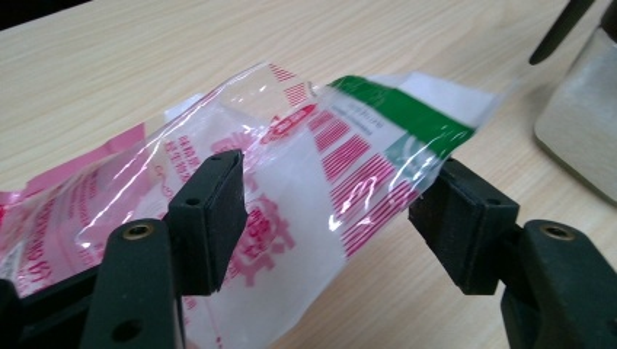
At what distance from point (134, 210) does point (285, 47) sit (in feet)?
0.626

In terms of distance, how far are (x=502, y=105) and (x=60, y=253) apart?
253mm

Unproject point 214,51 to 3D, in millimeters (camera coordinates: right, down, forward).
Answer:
(-83, -109, 277)

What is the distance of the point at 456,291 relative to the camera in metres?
0.140

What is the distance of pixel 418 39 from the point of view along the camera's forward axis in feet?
0.857

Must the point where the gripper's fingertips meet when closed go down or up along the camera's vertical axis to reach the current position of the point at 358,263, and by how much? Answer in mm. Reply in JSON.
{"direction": "down", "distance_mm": 35}

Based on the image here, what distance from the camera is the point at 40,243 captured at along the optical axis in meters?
0.134

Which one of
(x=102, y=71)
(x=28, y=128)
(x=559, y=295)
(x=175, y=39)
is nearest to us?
(x=559, y=295)

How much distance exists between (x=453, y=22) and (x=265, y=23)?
0.555 ft

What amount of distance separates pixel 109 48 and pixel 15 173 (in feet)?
0.493

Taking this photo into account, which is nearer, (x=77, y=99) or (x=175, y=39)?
(x=77, y=99)

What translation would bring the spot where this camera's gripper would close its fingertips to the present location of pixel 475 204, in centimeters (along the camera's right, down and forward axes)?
(2.9, -0.1, -4.0)

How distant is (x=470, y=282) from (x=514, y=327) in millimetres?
15

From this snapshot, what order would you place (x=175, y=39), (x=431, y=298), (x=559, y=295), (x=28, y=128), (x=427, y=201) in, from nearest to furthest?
(x=559, y=295)
(x=427, y=201)
(x=431, y=298)
(x=28, y=128)
(x=175, y=39)

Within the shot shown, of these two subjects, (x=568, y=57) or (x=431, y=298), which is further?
(x=568, y=57)

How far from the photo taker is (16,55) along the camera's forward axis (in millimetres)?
304

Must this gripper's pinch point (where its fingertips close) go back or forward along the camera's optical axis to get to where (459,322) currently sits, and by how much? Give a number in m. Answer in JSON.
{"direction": "forward", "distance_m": 0.019}

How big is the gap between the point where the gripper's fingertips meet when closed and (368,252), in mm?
55

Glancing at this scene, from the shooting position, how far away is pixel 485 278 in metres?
0.078

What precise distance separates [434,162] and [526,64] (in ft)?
0.680

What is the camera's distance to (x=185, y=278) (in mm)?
72

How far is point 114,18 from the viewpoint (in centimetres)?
33.7

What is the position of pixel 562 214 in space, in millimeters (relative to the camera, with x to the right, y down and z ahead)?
(127, 20, 157)

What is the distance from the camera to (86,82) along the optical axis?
266 millimetres

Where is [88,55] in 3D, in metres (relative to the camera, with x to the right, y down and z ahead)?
(-0.206, -0.111, 0.293)

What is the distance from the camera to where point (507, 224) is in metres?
0.073

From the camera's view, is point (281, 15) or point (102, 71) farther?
point (281, 15)
